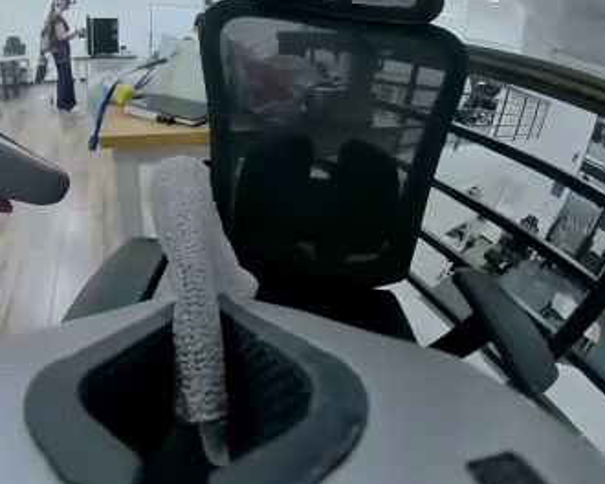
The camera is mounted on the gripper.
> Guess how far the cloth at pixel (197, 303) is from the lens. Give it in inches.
I'd estimate 3.6 in.
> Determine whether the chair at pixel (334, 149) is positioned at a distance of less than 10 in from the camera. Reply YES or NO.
NO.
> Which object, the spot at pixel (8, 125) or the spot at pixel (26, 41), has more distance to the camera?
I think the spot at pixel (26, 41).
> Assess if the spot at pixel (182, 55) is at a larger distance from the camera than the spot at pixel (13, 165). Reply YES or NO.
YES.
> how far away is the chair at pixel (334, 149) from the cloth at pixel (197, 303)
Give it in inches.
It's about 18.5 in.
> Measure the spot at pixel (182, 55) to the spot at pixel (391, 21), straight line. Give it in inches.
The distance is about 19.9 in.
